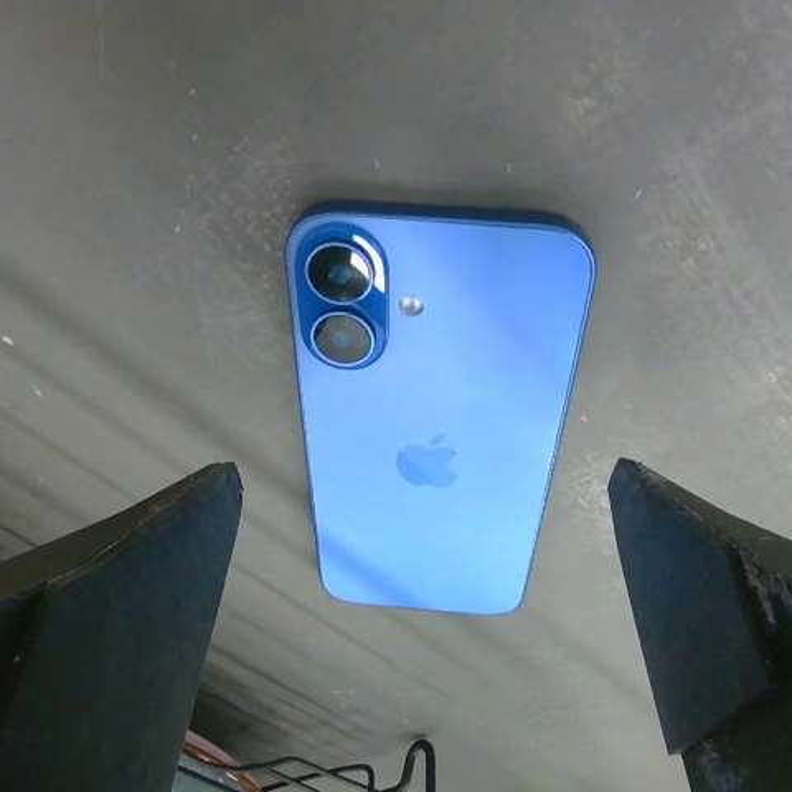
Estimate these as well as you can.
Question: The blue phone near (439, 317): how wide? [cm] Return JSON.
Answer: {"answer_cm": 7.0}

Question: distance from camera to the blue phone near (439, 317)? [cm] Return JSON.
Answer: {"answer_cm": 15.4}

